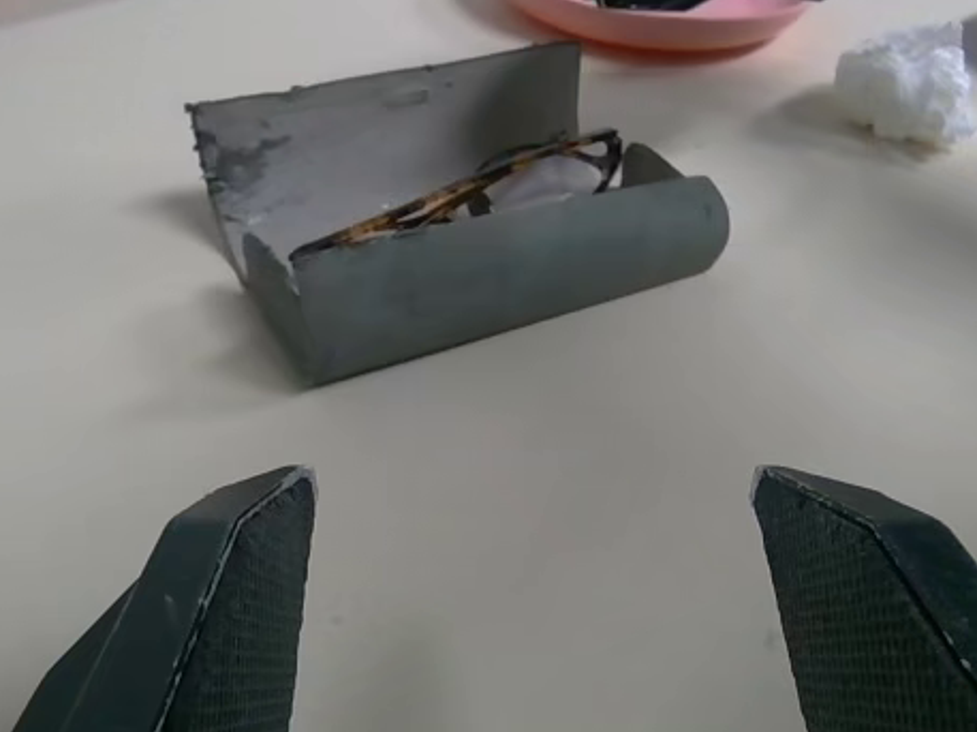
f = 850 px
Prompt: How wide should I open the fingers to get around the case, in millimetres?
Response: ~157 mm.

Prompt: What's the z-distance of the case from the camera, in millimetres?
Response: ~260 mm.

